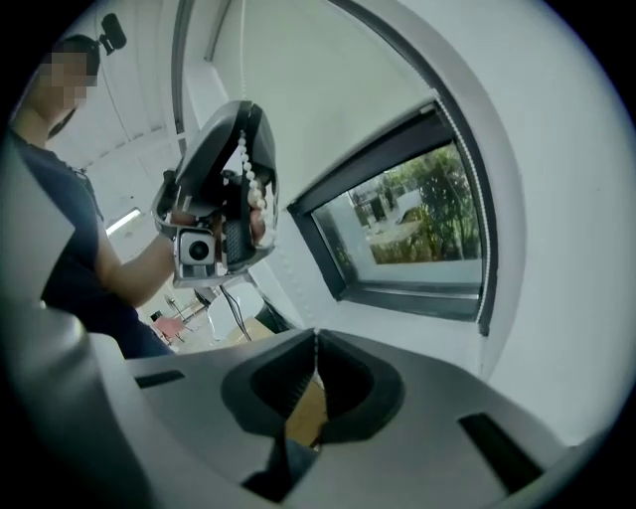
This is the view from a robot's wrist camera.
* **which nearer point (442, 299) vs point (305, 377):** point (305, 377)
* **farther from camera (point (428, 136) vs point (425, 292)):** point (425, 292)
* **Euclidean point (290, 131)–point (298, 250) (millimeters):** 543
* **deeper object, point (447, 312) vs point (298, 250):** point (298, 250)
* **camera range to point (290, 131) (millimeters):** 482
